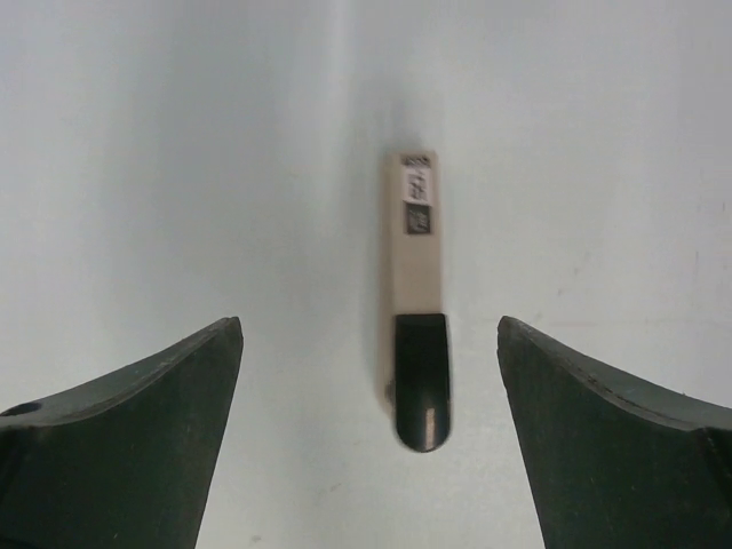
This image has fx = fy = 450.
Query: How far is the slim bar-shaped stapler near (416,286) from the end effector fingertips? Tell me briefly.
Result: Something like 7 cm.
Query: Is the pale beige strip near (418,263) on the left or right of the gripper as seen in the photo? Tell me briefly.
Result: Going by the photo, right.
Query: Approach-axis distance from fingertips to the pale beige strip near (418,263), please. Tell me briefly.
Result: Approximately 6 cm.
